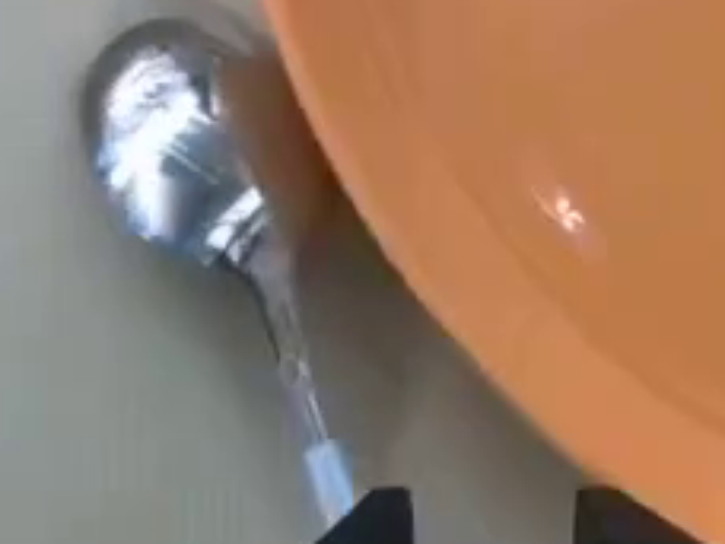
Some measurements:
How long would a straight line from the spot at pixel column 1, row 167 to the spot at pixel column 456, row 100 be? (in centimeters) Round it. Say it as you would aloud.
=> Seven centimetres
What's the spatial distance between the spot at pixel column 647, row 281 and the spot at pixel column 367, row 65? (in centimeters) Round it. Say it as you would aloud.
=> Six centimetres
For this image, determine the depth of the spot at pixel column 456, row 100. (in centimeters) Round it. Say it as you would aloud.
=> Seventeen centimetres
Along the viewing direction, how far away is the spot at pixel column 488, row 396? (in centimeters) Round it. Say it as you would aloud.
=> Sixteen centimetres
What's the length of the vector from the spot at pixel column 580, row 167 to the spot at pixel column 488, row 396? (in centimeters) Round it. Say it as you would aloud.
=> Four centimetres
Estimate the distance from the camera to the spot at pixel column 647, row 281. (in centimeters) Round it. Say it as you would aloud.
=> Seventeen centimetres
